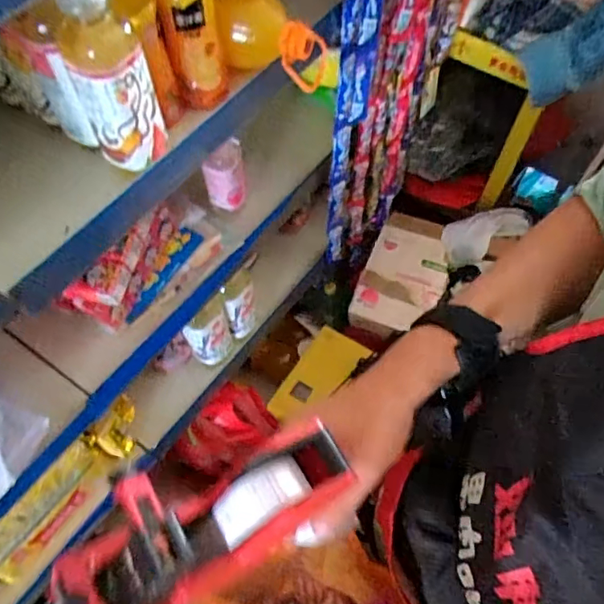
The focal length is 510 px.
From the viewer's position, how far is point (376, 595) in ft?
1.56

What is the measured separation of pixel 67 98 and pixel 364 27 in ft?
1.27

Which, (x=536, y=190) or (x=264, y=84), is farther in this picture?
(x=536, y=190)

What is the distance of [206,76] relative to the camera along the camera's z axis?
1.914 ft

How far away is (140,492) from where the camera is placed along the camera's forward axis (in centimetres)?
24.3

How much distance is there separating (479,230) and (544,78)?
0.33 metres

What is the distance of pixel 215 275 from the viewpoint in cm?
81.3

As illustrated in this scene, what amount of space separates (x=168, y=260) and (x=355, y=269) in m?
0.59

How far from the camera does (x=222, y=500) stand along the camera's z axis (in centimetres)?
26.4

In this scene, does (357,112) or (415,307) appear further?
(415,307)

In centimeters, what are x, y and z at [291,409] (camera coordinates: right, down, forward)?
(-2.3, 22.8, 106.1)

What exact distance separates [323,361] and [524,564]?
2.840ft

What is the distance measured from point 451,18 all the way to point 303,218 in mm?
470

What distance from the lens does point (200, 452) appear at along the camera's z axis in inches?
44.76

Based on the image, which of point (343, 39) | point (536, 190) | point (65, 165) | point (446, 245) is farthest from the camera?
point (536, 190)

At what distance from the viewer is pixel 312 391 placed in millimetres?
1059

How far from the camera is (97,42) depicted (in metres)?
0.46

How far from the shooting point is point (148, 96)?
50.3 cm

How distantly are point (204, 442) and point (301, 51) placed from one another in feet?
2.71

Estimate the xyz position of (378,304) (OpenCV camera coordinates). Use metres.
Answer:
(0.170, 0.009, 1.132)

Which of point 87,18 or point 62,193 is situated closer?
point 87,18

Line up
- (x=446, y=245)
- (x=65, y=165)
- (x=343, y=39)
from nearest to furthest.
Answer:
(x=65, y=165) → (x=343, y=39) → (x=446, y=245)

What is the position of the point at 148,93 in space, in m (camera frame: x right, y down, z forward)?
(-0.146, -0.197, 0.504)
